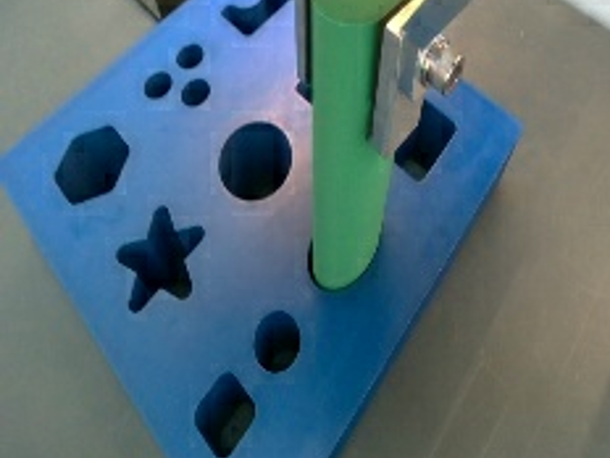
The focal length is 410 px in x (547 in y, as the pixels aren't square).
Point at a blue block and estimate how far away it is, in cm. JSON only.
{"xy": [198, 290], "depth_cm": 20.9}
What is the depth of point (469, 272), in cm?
26.4
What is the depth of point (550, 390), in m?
0.233
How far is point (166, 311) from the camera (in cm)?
20.4
